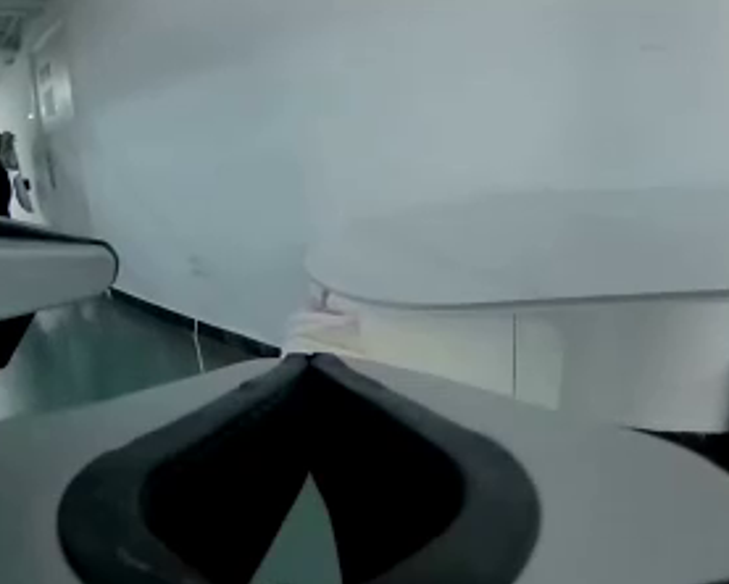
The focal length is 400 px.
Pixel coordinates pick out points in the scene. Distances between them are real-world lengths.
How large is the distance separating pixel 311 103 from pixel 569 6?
2.674 ft

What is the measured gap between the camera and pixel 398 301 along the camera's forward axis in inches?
21.82

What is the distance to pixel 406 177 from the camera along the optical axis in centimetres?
114.0

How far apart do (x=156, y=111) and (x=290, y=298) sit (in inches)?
43.81

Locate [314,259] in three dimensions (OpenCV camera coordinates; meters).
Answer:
(-0.092, -0.059, 0.738)

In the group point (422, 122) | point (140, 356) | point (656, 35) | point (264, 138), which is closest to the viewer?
point (656, 35)

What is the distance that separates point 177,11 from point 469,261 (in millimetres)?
1625

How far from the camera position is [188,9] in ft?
4.120

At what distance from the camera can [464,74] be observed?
3.051 ft

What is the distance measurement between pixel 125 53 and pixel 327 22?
133.1 cm

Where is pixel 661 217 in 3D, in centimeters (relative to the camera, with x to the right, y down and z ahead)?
(56.0, -10.4, 67.0)

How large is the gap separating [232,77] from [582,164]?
4.032 ft

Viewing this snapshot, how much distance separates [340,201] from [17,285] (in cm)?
119.3

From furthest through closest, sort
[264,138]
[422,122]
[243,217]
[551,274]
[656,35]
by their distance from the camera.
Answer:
1. [243,217]
2. [264,138]
3. [422,122]
4. [656,35]
5. [551,274]

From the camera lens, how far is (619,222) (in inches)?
27.15

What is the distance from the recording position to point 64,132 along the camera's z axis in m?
2.242

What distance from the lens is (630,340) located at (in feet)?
3.425

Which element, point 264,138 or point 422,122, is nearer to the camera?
point 422,122

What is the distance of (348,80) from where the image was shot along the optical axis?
1087 mm

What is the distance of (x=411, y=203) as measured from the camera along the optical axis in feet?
3.825

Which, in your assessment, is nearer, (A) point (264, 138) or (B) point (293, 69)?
(B) point (293, 69)

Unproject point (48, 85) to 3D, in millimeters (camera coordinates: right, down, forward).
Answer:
(-2461, -1455, 2192)
